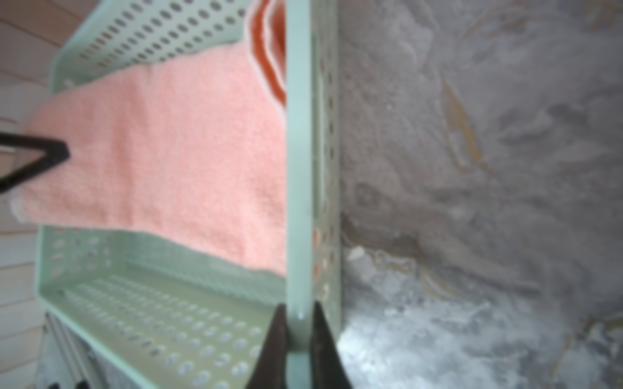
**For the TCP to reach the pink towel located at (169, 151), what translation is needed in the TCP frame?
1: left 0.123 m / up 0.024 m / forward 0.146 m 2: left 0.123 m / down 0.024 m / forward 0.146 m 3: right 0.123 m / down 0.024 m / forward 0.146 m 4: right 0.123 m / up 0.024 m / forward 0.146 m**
1: left 0.123 m / up 0.024 m / forward 0.146 m

